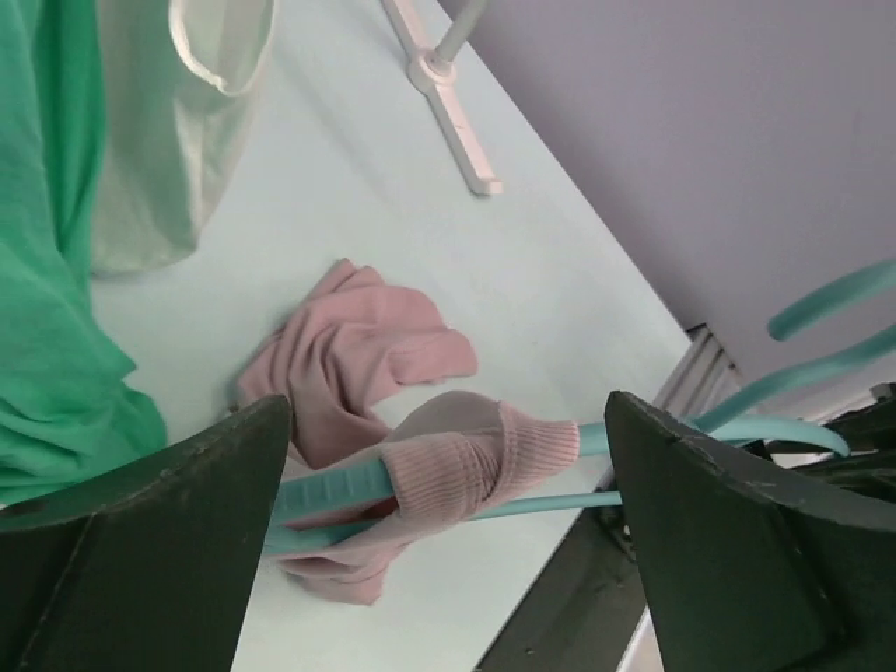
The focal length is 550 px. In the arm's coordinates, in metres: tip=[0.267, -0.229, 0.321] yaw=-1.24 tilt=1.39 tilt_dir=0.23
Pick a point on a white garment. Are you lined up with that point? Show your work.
White garment: pixel (182, 59)
Where the gripper would land if lowered straight down: (229, 540)
Offset right in the image: about -0.097 m
Offset up in the image: about 0.199 m
Image right, in the arm's axes = (cos(yaw), sin(yaw)) = (cos(-1.24), sin(-1.24)) = (0.325, -0.946)
Image up, in the arm's axes = (-sin(yaw), cos(yaw)) = (0.946, 0.325)
Move = offset right * image right + offset up * image up = -0.097 * (0.325, -0.946) + 0.199 * (0.946, 0.325) = (0.157, 0.156) m
Goal = tip + move = (0.267, -0.229) + (0.157, 0.156) = (0.424, -0.073) m
Length of the move = sqrt(0.157^2 + 0.156^2) = 0.221 m
Lined up (within 0.02 m)? 0.221 >= 0.02, so no
